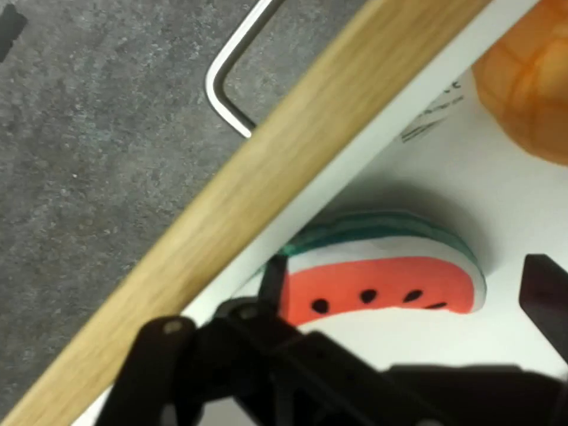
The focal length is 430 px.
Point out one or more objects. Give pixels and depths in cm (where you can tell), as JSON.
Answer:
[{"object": "watermelon slice", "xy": [384, 272], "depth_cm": 17.3}, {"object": "green rind", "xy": [387, 224]}]

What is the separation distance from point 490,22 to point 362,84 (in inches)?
1.46

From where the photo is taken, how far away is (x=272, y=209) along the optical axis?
0.140 metres

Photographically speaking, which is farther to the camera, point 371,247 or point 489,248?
point 489,248

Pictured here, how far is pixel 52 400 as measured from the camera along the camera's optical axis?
18.9cm

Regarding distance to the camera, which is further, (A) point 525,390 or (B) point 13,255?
(B) point 13,255

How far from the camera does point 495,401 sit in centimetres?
8.3

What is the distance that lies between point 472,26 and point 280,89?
2.896 ft

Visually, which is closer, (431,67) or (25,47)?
(431,67)

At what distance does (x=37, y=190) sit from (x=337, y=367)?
1.276 metres

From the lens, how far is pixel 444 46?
11.5 centimetres

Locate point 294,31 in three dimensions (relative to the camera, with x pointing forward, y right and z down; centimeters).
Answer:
(90.6, 2.4, -38.0)

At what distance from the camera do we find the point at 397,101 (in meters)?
0.122

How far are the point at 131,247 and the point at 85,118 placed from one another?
0.354 metres

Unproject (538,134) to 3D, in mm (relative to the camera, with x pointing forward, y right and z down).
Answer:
(147, 90, -28)

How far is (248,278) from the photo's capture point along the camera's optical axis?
158 mm

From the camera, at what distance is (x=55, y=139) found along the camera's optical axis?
1109 millimetres

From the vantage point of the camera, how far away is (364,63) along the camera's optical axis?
119mm
